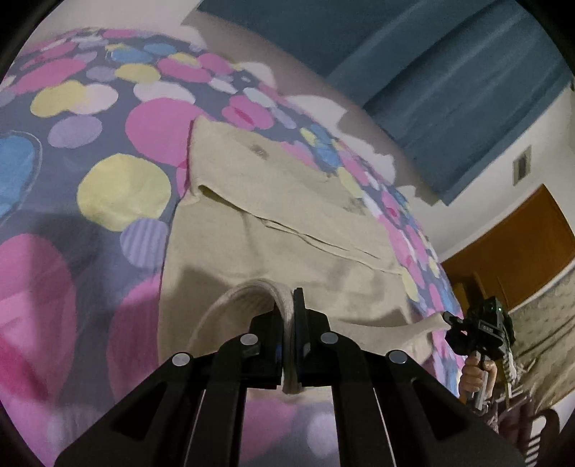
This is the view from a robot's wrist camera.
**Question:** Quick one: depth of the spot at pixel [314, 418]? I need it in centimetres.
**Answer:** 14.9 centimetres

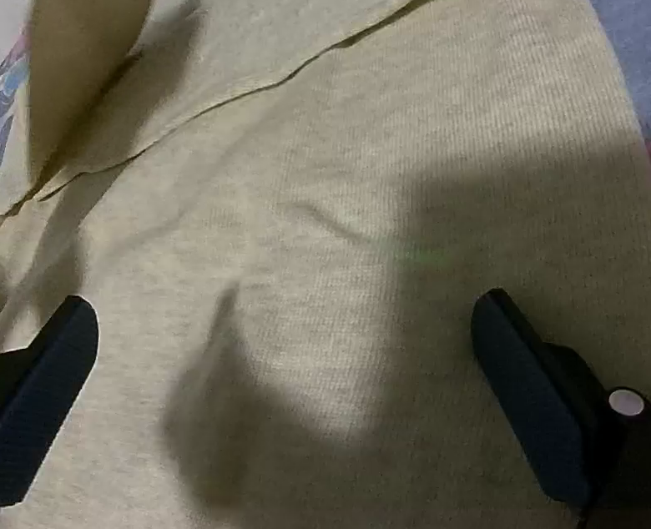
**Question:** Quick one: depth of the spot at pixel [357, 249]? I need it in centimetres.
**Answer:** 14.6 centimetres

